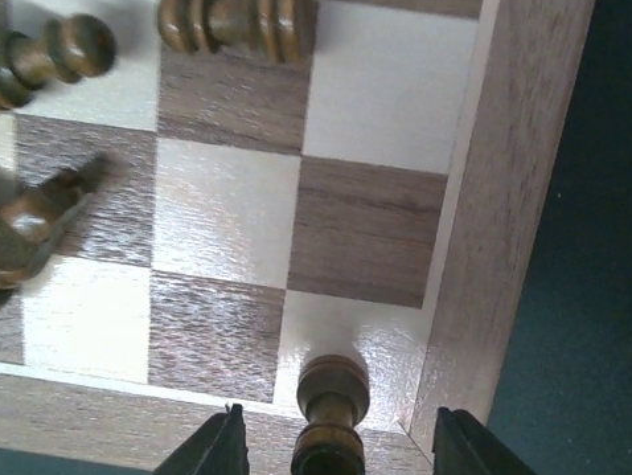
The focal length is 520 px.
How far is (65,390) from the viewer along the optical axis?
12.6cm

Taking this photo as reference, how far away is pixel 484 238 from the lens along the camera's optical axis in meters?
0.110

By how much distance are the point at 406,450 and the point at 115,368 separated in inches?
2.89

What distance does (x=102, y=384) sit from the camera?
0.125 meters

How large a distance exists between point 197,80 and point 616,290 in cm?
11.8

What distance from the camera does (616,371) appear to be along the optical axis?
0.142 meters

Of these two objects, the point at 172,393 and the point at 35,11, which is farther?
the point at 172,393

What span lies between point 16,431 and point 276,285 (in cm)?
7.9

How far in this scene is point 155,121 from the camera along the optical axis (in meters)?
0.108

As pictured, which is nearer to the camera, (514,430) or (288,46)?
(288,46)

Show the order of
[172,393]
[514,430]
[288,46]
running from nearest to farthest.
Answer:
[288,46]
[172,393]
[514,430]

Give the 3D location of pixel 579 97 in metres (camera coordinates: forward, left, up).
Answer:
(0.126, -0.064, 0.034)

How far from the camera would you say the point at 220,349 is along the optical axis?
12.1 centimetres

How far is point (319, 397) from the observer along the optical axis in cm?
10.9

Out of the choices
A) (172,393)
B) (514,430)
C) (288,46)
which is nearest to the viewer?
(288,46)

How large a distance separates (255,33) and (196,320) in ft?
0.208

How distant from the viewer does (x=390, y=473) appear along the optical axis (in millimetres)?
126

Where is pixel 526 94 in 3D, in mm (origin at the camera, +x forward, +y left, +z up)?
(102, -42, 28)

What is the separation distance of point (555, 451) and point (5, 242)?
0.154 meters

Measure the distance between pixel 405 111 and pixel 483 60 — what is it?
0.018 m

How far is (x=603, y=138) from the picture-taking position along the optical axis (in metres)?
0.127

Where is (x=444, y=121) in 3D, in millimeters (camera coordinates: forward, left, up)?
(105, -26, 23)

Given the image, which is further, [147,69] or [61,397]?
[61,397]
